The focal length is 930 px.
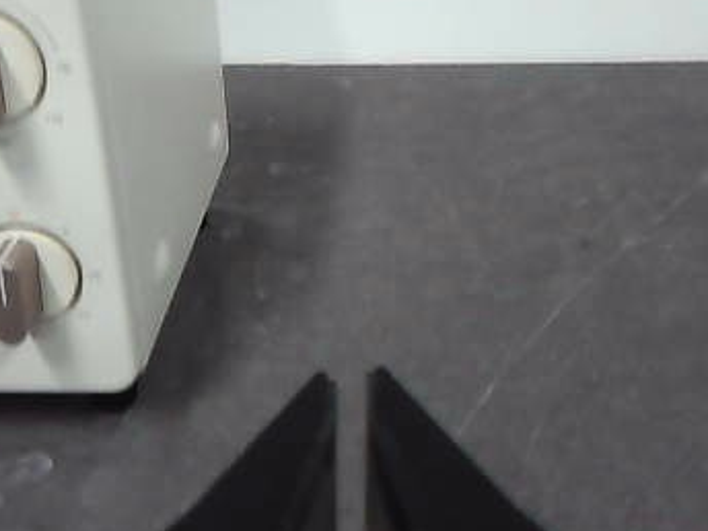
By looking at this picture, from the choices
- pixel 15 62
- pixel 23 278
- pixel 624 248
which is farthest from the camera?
pixel 624 248

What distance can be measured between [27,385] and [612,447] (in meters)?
0.22

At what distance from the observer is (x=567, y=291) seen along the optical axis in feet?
1.47

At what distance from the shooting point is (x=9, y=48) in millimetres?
271

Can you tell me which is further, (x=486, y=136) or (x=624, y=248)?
(x=486, y=136)

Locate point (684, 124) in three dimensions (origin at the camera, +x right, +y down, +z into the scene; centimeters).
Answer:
(22.0, -9.4, 61.5)

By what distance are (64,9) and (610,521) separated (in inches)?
9.55

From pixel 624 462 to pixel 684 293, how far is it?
0.12 m

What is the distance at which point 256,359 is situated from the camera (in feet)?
1.32

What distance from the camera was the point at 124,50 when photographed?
0.31 metres

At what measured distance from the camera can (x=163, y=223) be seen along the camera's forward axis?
14.45 inches

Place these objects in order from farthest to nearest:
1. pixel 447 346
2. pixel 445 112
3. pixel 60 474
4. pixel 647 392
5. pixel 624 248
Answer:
pixel 445 112
pixel 624 248
pixel 447 346
pixel 647 392
pixel 60 474

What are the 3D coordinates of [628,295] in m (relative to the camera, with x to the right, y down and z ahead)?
(0.129, 0.014, 0.443)

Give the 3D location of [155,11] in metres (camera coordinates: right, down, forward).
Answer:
(-0.076, -0.097, 0.345)

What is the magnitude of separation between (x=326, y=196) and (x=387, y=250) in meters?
0.07

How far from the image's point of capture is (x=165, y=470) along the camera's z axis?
13.60 inches

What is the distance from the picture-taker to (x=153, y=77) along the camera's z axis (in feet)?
1.13

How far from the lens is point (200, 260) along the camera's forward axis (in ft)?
1.54

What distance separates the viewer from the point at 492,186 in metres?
0.54

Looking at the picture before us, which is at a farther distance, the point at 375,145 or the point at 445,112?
the point at 445,112

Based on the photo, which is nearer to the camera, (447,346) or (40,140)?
(40,140)

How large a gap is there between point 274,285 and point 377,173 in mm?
133

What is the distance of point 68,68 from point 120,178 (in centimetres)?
4.4
